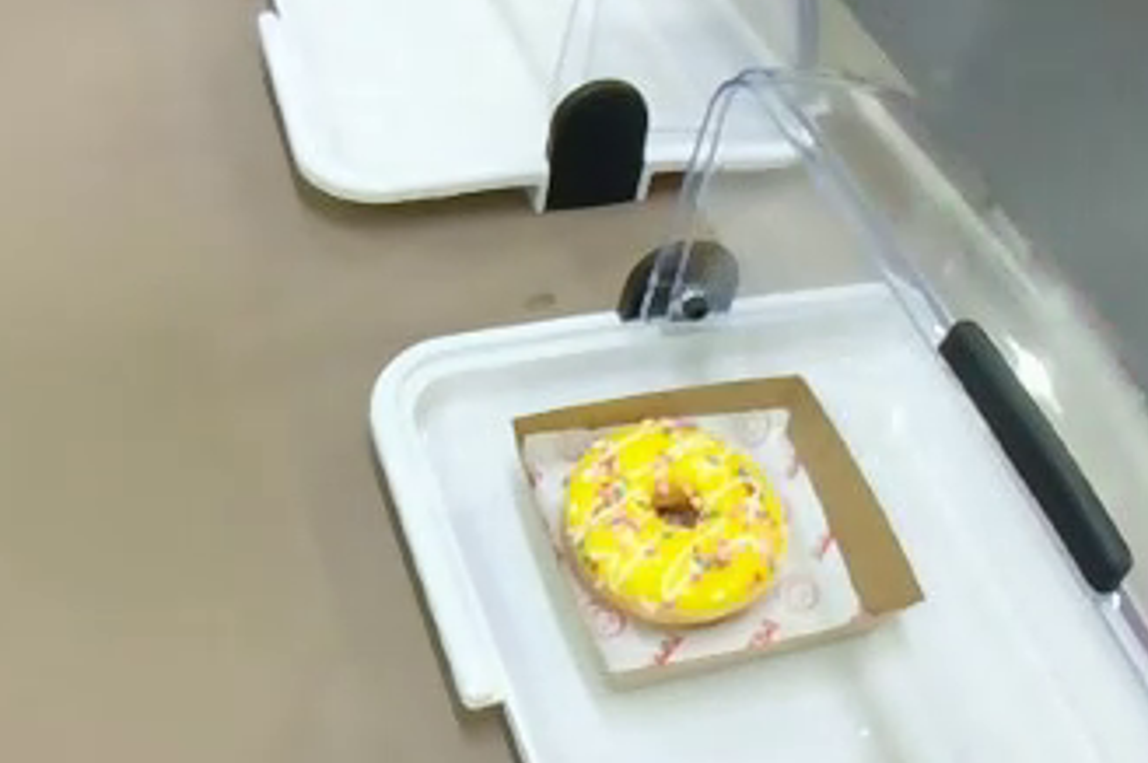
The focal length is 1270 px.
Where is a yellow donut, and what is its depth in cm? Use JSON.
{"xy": [677, 530], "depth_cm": 51.1}
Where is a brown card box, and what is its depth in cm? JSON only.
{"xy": [887, 586], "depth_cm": 52.0}
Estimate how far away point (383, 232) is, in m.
0.635
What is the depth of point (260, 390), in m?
0.562
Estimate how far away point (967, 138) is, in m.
2.438
